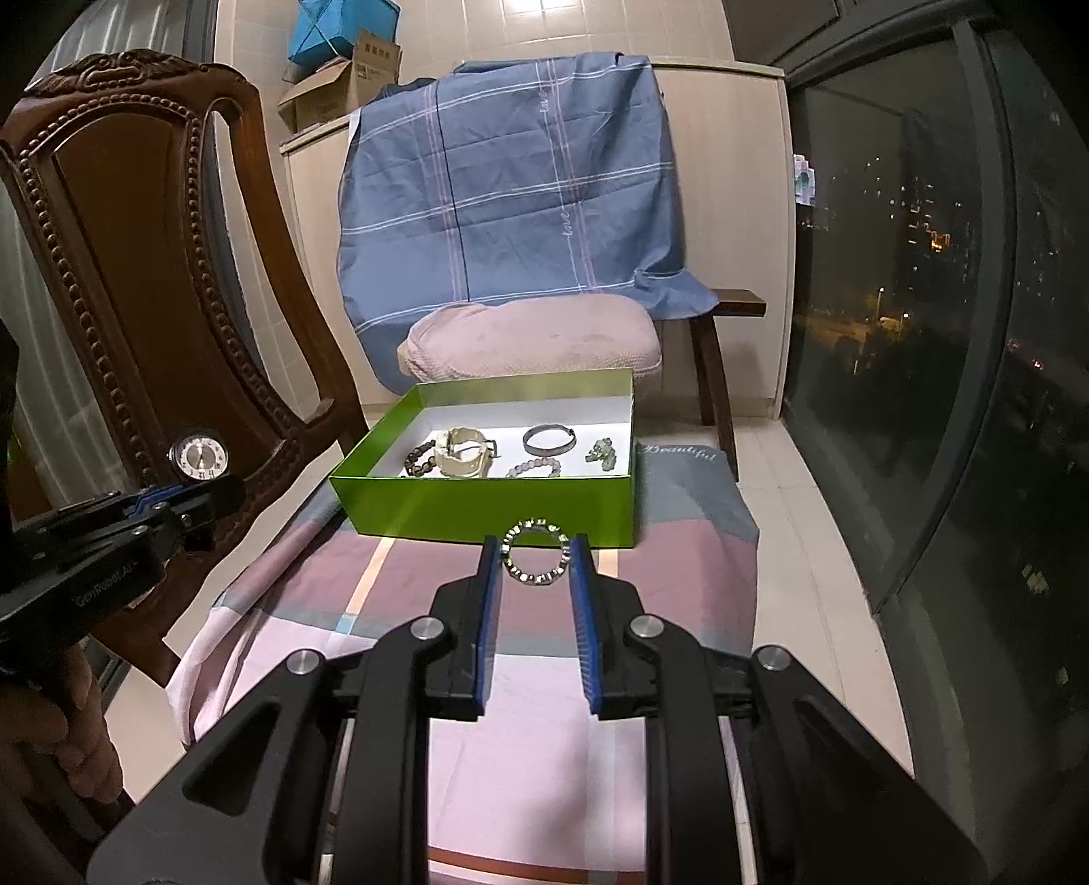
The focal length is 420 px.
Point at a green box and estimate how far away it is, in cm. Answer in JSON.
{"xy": [591, 502], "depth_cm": 32.3}
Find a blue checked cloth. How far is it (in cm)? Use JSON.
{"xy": [493, 182], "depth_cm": 95.2}
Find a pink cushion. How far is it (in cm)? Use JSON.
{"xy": [595, 330], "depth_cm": 60.2}
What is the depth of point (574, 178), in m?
0.929
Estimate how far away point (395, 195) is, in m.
1.001
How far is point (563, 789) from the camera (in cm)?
18.0
